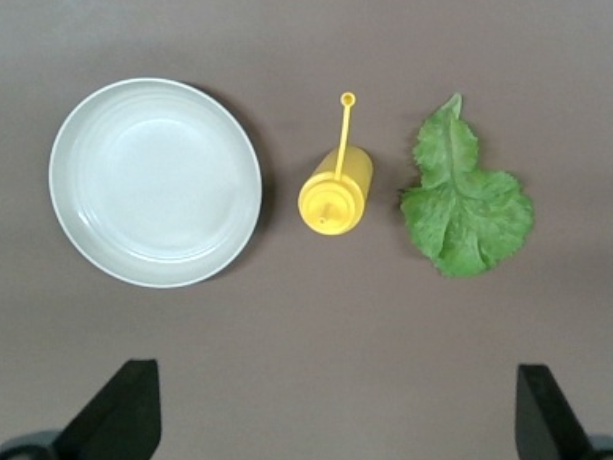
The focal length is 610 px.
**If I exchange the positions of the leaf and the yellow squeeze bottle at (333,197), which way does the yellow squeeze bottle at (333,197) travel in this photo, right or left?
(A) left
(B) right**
B

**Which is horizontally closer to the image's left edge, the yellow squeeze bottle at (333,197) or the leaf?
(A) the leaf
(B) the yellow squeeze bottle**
B

